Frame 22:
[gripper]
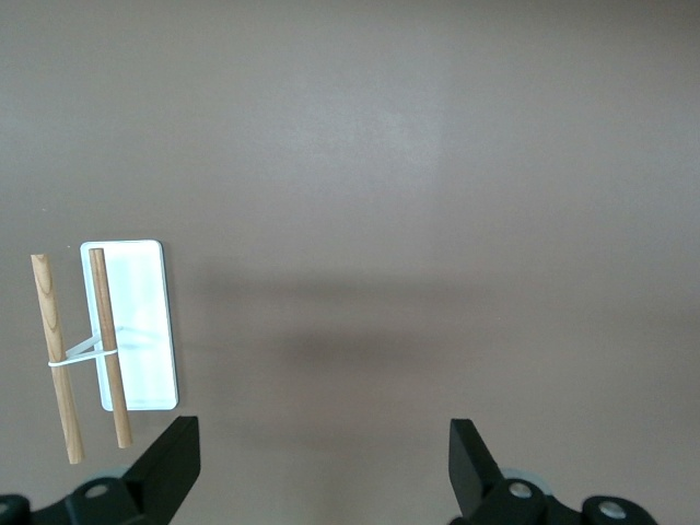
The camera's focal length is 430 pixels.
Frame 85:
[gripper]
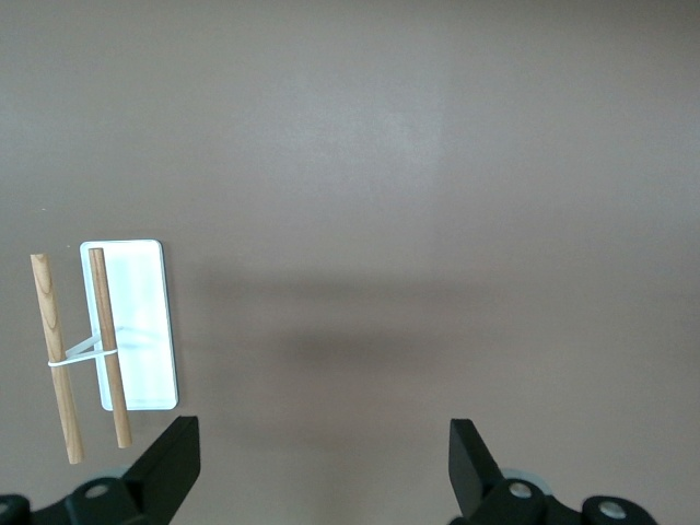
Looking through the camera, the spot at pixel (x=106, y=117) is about 53.5cm away.
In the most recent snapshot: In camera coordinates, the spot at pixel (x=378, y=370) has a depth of 59.0cm.
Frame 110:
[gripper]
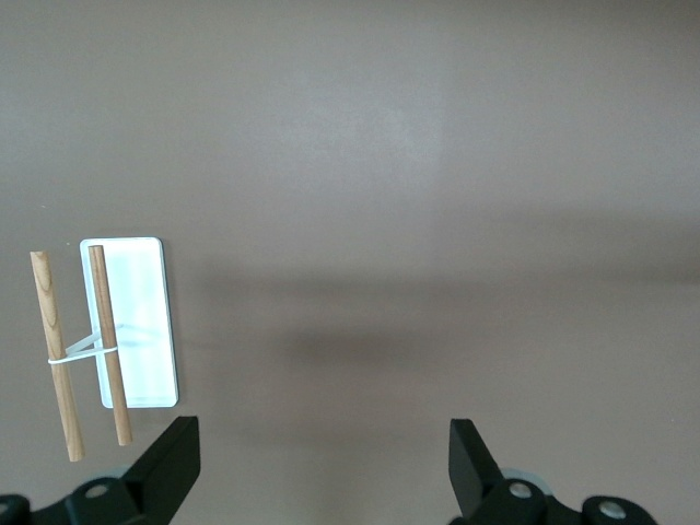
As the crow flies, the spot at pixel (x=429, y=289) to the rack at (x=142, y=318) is 39.2cm.
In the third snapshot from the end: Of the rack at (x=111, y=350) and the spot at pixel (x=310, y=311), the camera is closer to the rack at (x=111, y=350).
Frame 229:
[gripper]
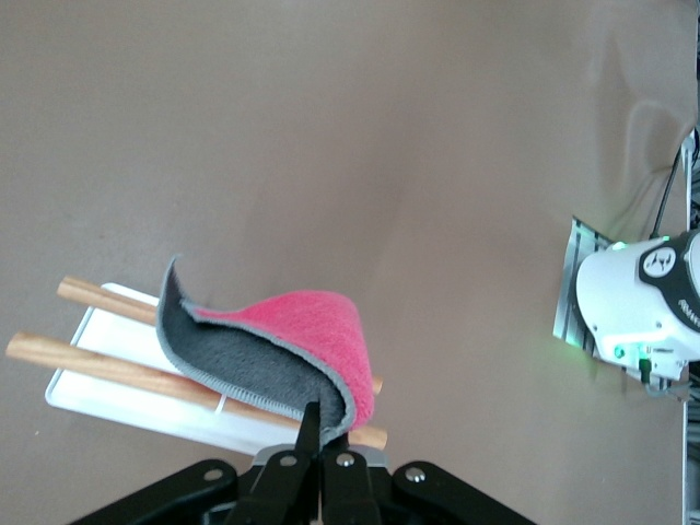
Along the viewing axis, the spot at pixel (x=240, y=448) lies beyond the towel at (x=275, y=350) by 18.8cm.
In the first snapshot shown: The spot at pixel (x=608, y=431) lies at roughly 60.3cm from the camera.
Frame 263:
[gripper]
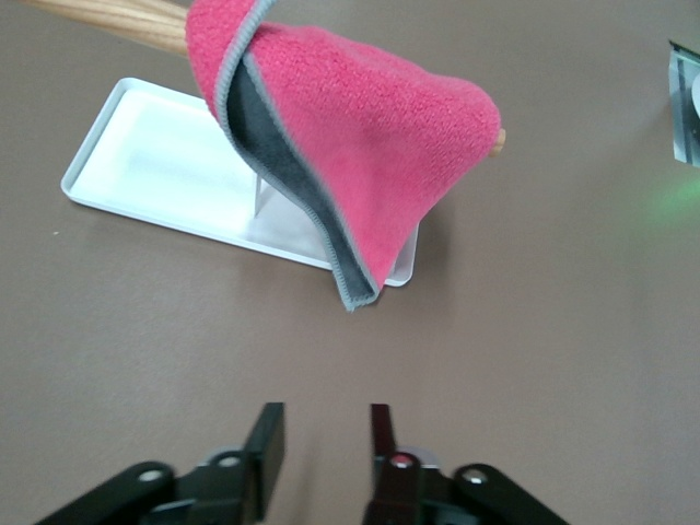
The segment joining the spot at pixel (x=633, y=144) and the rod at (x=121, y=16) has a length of 46.3cm.
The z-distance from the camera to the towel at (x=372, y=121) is 19.6cm.
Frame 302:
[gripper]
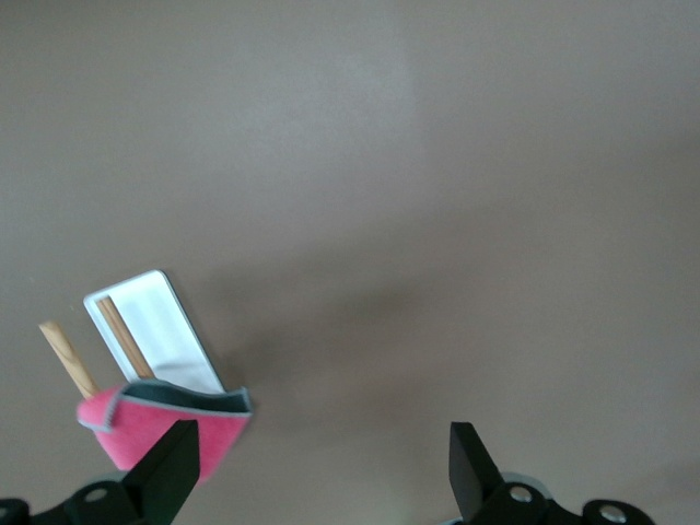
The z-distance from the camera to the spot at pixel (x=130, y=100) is 48.3cm.
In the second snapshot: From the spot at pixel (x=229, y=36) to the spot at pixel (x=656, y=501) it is 87.5cm.
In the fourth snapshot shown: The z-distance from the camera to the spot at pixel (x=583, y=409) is 55.1cm.
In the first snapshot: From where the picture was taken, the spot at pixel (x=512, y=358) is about 58.6cm away.
